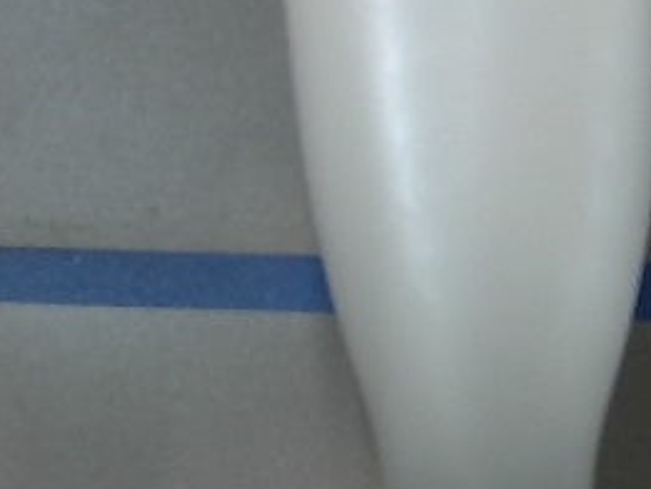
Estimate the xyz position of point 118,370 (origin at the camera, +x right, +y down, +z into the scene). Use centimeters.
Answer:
(-3.3, 2.0, 18.9)

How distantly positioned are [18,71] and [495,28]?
0.288ft

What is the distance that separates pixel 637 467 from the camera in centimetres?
19.0

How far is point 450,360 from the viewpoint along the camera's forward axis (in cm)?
12.3

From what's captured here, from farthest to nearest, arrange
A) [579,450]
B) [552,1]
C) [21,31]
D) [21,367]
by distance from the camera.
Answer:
[21,367]
[21,31]
[579,450]
[552,1]

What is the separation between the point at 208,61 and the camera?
168mm

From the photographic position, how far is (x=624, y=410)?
0.186m

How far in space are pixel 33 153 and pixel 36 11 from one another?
0.86 inches

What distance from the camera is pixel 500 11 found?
108mm

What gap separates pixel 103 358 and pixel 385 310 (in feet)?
0.256

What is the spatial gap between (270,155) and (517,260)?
64 mm

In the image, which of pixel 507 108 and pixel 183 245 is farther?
pixel 183 245

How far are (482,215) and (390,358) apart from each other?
0.021 metres

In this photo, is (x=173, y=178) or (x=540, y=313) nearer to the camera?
(x=540, y=313)

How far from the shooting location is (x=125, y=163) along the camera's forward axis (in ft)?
0.576

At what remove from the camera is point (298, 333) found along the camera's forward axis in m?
0.185

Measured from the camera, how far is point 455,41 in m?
0.109

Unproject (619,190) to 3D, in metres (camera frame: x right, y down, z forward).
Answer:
(0.030, -0.005, 0.117)

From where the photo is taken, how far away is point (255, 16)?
0.542 feet

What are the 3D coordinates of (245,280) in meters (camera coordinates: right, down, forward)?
(-0.012, 0.006, 0.182)

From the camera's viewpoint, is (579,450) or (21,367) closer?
(579,450)

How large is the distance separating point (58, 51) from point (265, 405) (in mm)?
65

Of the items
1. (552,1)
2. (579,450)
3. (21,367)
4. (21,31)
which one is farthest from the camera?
(21,367)
